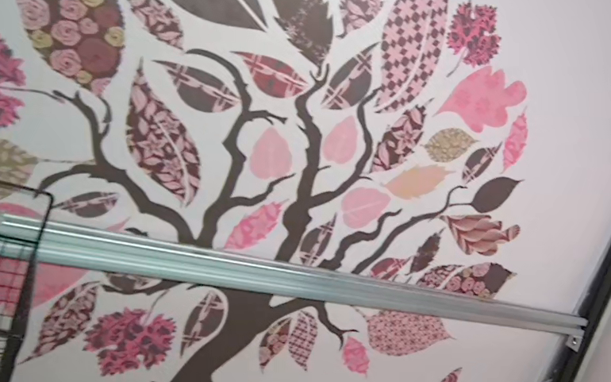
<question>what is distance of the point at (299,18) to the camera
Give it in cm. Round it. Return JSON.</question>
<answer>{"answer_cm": 61}</answer>
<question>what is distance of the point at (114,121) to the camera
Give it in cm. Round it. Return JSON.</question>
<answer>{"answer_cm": 59}</answer>
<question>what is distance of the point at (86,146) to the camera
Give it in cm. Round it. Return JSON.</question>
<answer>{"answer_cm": 60}</answer>
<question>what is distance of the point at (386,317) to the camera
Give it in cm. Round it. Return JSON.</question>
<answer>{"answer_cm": 79}</answer>
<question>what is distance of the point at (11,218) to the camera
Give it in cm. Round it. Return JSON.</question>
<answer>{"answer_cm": 57}</answer>
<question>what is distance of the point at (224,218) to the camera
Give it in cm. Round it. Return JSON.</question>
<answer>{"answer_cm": 66}</answer>
